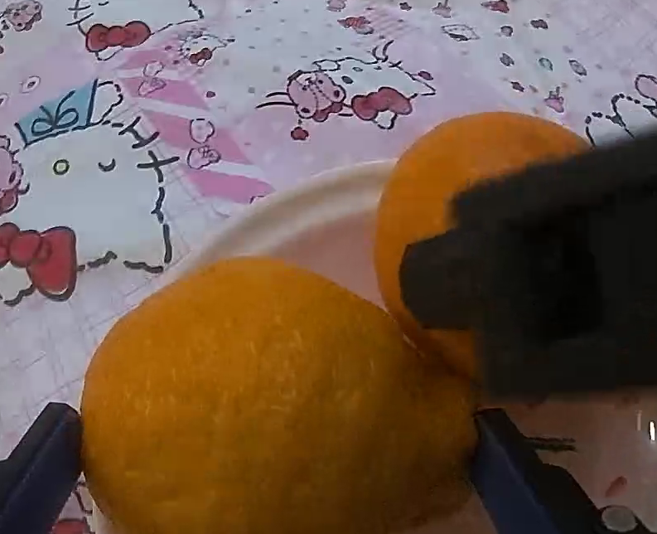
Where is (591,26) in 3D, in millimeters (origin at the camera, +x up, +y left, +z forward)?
(131, -149, 233)

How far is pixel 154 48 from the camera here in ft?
0.829

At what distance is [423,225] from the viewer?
0.115m

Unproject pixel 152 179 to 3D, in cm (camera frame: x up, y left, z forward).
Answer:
(3.8, 7.5, 20.8)

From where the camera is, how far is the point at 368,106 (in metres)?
0.216

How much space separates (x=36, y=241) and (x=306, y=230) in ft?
0.391

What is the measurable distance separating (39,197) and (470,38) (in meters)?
0.226

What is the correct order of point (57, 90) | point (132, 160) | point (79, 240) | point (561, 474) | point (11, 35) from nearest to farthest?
point (561, 474) < point (79, 240) < point (132, 160) < point (57, 90) < point (11, 35)

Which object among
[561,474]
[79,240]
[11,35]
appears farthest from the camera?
[11,35]

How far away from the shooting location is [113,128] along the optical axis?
0.224 meters

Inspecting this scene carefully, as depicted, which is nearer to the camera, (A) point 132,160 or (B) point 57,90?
(A) point 132,160

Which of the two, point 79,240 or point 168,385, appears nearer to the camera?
point 168,385

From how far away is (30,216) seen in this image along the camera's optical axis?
0.202m

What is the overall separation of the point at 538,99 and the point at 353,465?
0.651 feet

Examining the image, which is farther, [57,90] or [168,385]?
[57,90]

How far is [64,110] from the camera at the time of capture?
0.768 ft

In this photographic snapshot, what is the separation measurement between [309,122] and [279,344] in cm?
14.2

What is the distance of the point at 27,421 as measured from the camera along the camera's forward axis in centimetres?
15.8

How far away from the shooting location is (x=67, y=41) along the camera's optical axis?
0.263 m

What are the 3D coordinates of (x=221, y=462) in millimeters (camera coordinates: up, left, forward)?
(-35, 18, 85)

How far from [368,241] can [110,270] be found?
0.327 ft

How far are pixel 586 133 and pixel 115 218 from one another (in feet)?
0.703

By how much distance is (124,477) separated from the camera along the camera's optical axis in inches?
3.40
